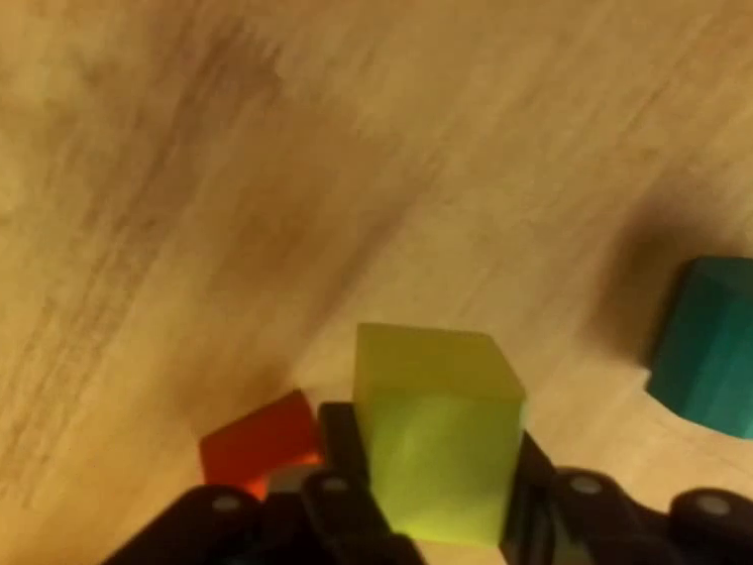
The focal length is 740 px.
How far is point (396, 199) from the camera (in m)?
0.18
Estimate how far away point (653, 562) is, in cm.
9.8
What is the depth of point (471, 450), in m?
0.14
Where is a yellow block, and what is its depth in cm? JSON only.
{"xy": [438, 445], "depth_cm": 13.9}
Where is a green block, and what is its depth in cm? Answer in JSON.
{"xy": [751, 347], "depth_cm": 18.6}
